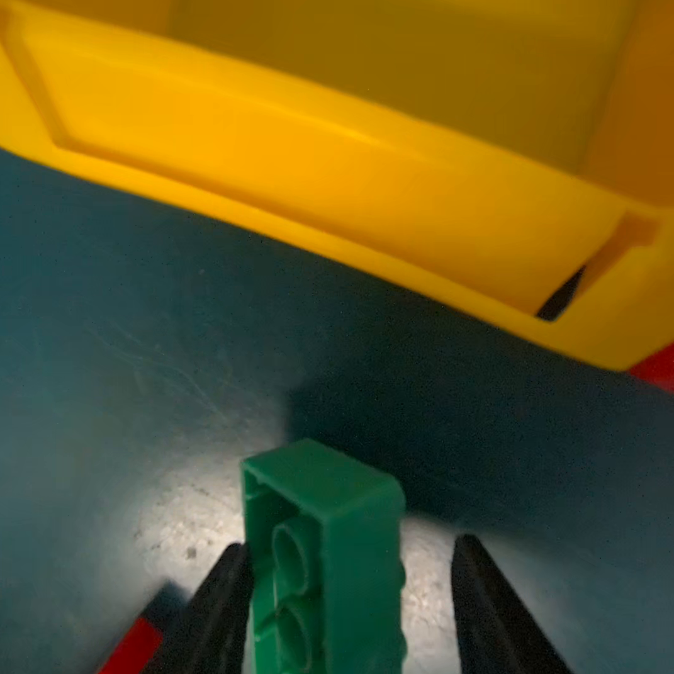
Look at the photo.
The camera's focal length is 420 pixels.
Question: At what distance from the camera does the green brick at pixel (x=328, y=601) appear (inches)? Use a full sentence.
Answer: From where the picture was taken, the green brick at pixel (x=328, y=601) is about 2.9 inches away.

